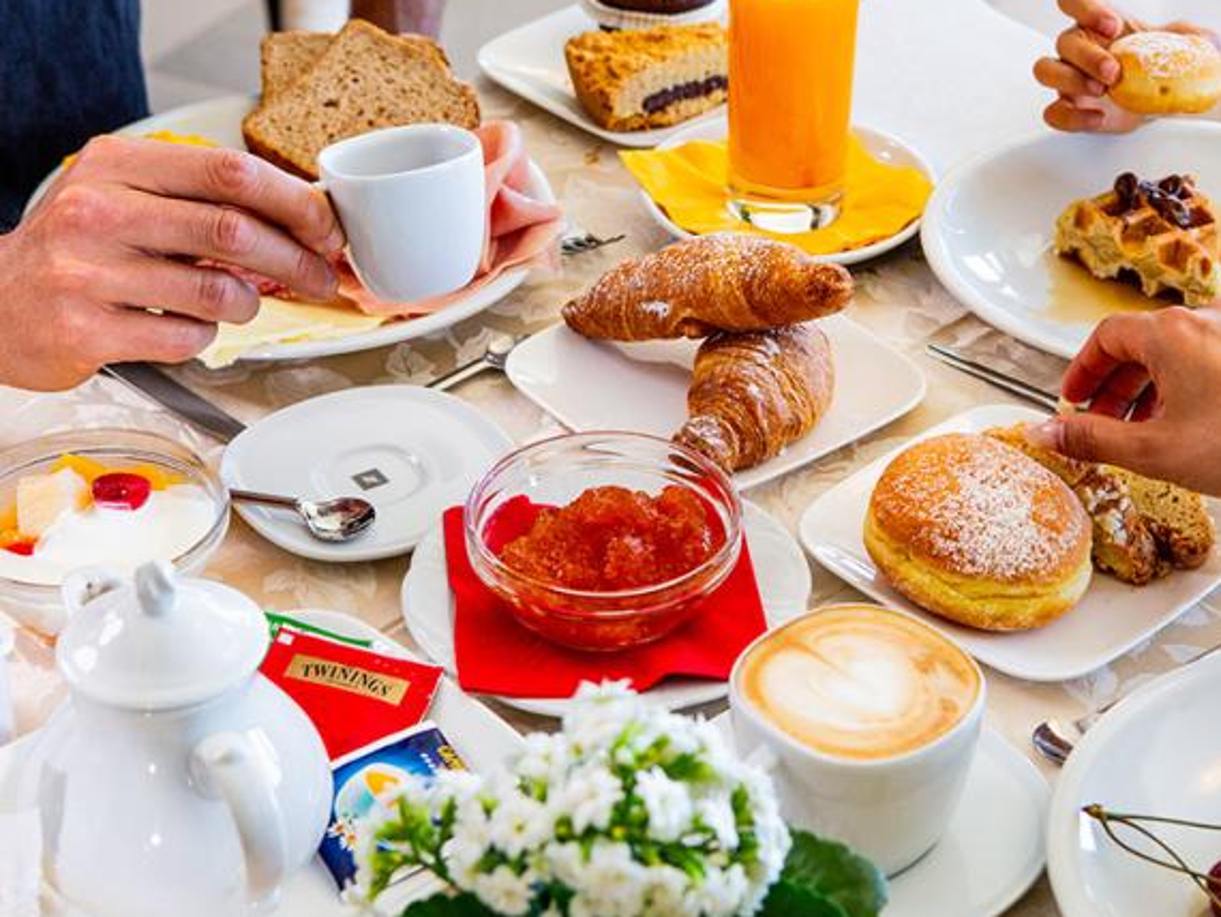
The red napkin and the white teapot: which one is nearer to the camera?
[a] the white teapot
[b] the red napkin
a

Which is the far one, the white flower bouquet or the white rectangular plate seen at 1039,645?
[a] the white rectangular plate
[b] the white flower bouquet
a

